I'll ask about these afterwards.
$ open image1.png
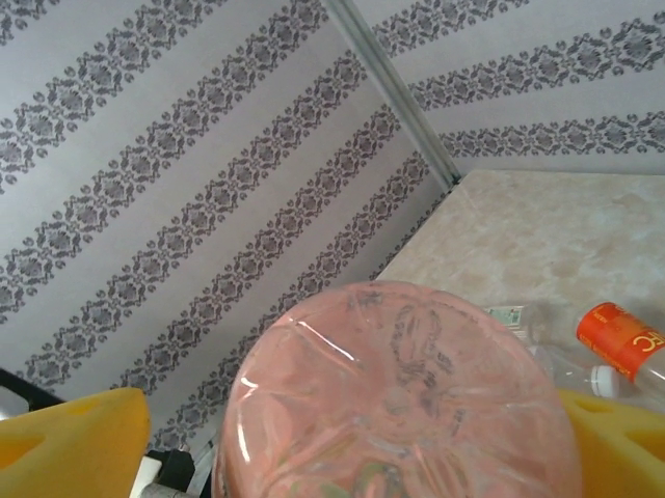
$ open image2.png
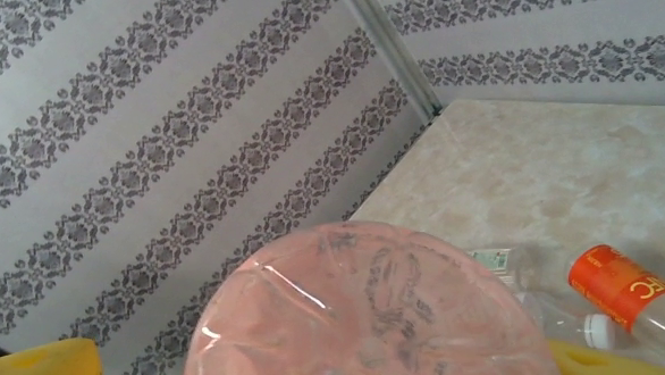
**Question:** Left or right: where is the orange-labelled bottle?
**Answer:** right

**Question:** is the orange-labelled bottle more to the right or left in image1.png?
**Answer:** right

